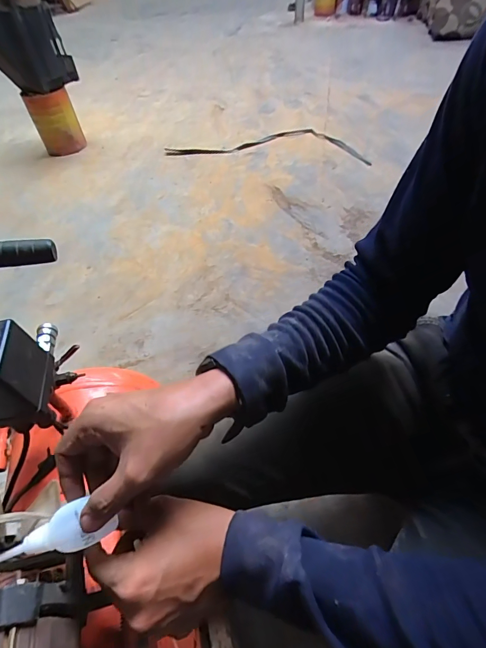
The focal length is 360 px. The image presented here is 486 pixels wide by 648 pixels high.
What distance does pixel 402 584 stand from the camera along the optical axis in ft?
0.78

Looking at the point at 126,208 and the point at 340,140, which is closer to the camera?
the point at 126,208

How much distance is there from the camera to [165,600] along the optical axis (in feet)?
0.82

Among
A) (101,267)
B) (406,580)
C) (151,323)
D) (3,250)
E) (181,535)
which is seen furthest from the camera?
(101,267)

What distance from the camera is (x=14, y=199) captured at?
1.40 m

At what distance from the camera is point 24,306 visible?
1.01 meters

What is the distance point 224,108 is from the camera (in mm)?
1914

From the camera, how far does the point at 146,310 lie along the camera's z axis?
99.8 centimetres

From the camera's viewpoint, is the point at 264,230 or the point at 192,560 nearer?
the point at 192,560

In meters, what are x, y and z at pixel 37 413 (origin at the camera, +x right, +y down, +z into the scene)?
(-0.211, 0.092, 0.374)

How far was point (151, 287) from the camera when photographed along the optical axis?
1060 mm

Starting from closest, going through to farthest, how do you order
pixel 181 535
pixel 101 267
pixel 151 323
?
pixel 181 535, pixel 151 323, pixel 101 267

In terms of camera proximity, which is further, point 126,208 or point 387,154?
point 387,154

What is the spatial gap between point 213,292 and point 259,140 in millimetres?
998

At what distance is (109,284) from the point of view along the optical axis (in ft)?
3.49

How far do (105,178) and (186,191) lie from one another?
0.38 metres

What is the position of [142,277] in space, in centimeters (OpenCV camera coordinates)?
(-30.2, -13.9, 109.4)

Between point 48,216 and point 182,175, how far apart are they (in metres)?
0.53

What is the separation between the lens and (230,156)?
1.52 metres

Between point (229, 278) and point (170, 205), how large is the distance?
1.605ft

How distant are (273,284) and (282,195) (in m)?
0.48

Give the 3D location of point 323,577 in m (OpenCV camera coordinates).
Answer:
(0.055, 0.174, 0.250)

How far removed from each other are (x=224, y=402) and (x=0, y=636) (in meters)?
0.20
